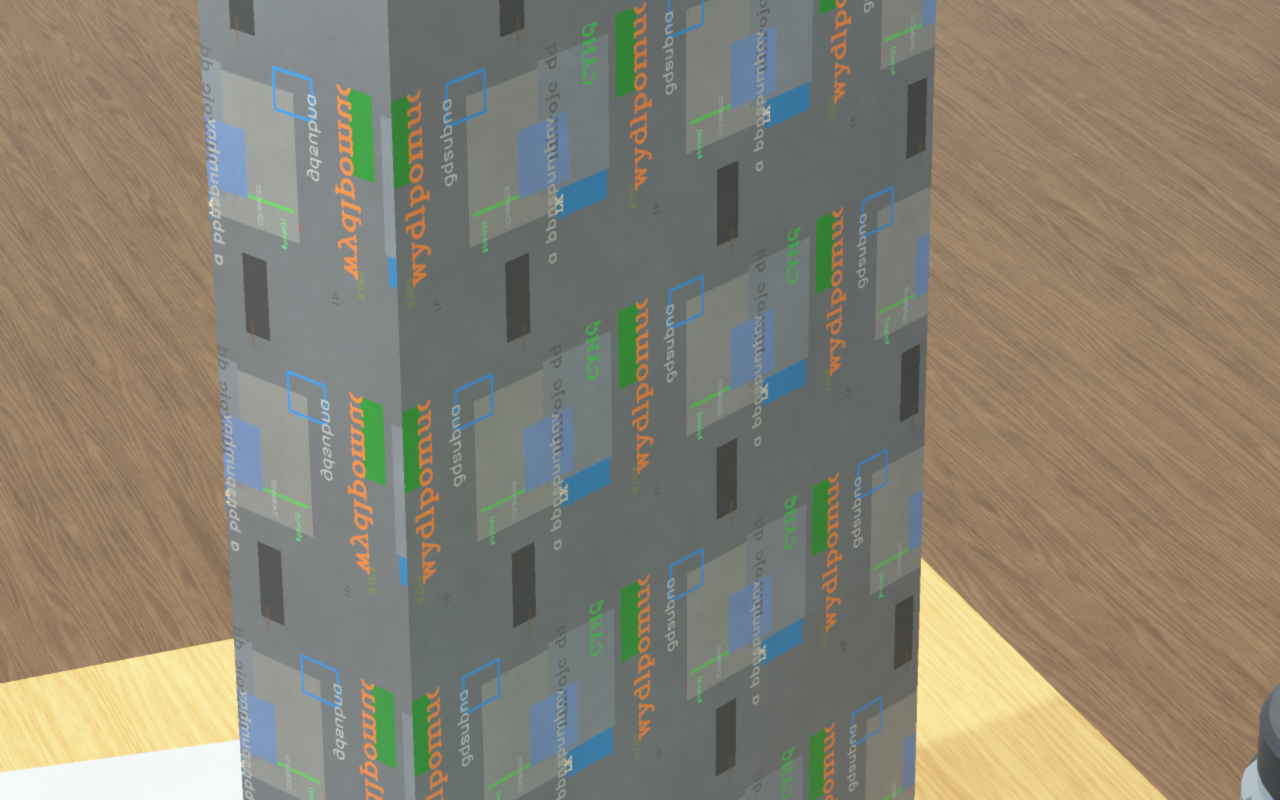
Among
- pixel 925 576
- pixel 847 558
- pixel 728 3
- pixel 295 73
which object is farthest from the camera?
pixel 925 576

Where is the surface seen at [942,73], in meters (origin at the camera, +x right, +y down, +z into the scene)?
(0.321, -0.346, 4.231)

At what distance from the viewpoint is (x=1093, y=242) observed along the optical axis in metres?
3.816

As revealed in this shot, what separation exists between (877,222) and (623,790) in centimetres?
15.0

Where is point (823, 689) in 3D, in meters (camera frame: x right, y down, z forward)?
(0.046, 0.073, 1.007)

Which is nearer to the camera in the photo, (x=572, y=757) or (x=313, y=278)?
(x=313, y=278)

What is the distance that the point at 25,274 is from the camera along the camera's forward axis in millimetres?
3762

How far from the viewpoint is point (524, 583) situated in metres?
0.901

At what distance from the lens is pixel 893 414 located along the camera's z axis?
3.266 ft

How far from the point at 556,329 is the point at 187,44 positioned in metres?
3.493

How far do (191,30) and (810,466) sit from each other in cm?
345.8

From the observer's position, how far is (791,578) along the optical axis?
3.221ft

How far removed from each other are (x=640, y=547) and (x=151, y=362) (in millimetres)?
2687

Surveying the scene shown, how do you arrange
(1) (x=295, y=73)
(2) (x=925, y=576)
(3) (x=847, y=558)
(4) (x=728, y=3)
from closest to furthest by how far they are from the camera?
(1) (x=295, y=73) < (4) (x=728, y=3) < (3) (x=847, y=558) < (2) (x=925, y=576)

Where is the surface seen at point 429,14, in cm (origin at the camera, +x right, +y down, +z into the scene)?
(-4.3, -8.0, 82.3)

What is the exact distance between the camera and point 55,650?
3.098 meters

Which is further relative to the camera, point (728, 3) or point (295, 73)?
point (728, 3)

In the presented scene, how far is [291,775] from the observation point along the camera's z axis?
921mm

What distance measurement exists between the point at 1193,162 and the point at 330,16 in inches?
127.43

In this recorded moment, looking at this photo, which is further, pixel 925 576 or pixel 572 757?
pixel 925 576

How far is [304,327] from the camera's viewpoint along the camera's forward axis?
865 mm

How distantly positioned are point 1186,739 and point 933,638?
1813mm

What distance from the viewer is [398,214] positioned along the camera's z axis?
32.81 inches
